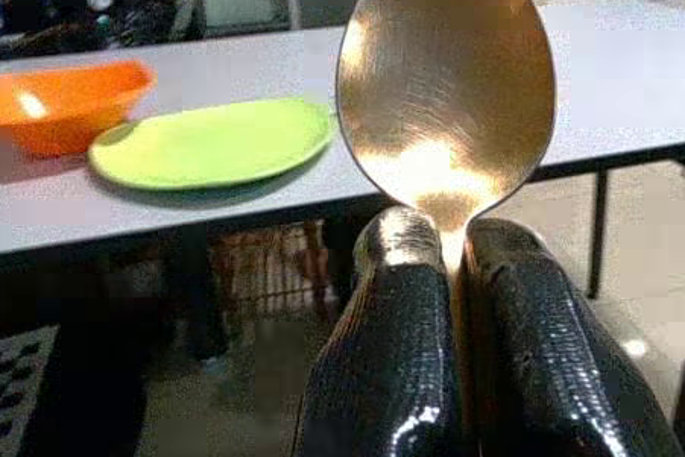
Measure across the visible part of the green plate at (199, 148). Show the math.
Real size ~ 20.0 cm
Edge pixels: (93, 165), (329, 129)
Apparent size = sqrt((329 - 93)**2 + (165 - 129)**2) = 239 px
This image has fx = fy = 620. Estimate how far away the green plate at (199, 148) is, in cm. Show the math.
Distance = focal length * real size / apparent size = 620 * 20.0 / 239 = 51.9 cm
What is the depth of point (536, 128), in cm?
12.2
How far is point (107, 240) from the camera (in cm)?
42.1
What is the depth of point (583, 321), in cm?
6.7
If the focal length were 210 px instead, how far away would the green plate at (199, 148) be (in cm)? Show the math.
Distance = focal length * real size / apparent size = 210 * 20.0 / 239 = 17.6 cm
